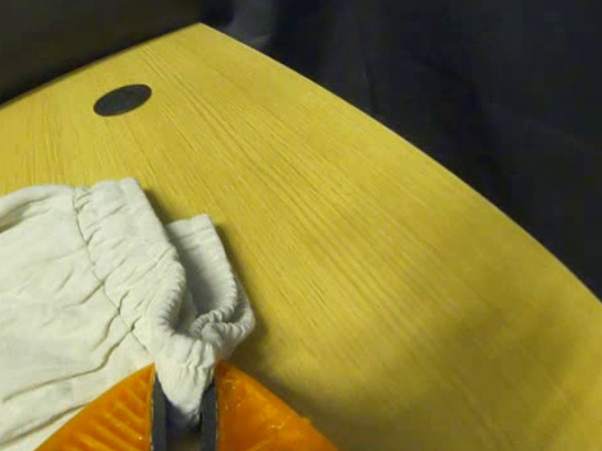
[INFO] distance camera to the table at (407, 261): 0.19 m
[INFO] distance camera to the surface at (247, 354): 0.16 m
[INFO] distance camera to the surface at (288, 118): 0.28 m
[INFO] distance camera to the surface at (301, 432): 0.10 m
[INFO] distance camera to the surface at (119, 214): 0.19 m
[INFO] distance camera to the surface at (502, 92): 0.45 m
